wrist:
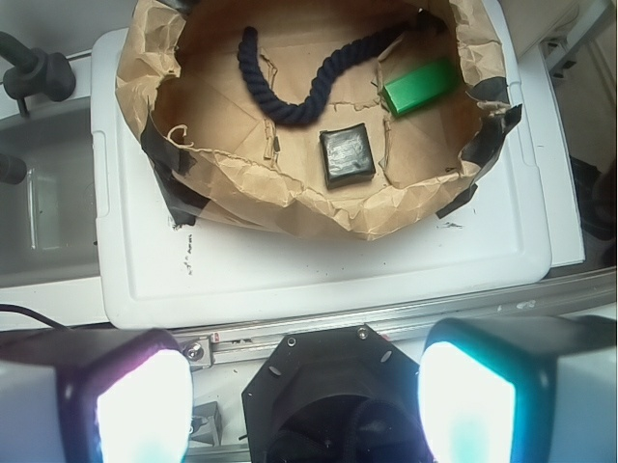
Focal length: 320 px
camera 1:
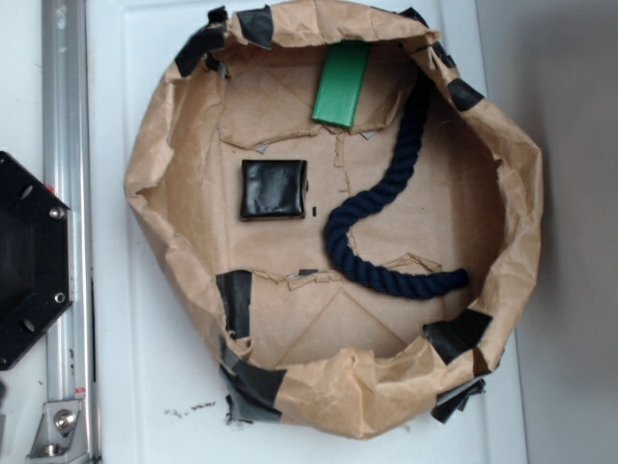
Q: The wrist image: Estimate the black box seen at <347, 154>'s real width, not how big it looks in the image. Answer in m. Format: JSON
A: {"estimate_m": 0.040}
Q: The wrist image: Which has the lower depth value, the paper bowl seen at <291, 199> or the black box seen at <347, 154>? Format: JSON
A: {"estimate": "paper bowl"}
